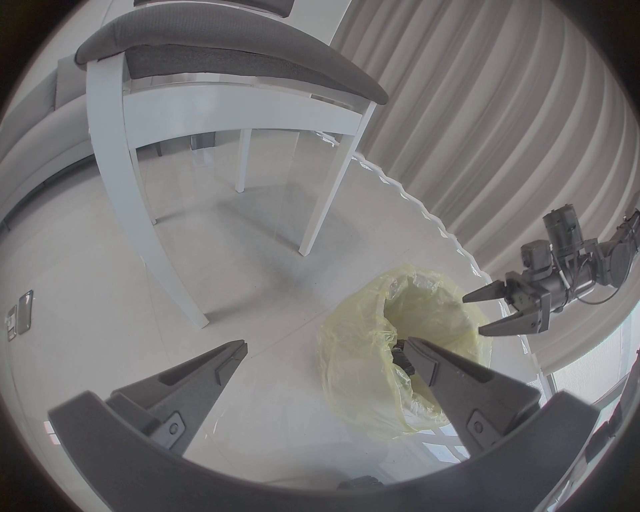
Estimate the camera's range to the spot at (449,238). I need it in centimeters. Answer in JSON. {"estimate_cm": 107.6}
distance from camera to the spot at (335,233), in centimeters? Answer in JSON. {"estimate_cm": 64.6}
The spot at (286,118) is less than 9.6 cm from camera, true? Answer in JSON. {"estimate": false}
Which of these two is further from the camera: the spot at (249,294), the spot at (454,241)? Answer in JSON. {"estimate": "spot at (454,241)"}
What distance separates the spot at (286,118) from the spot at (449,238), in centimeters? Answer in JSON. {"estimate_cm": 134.3}
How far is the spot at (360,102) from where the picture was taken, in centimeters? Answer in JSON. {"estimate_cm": 22.5}
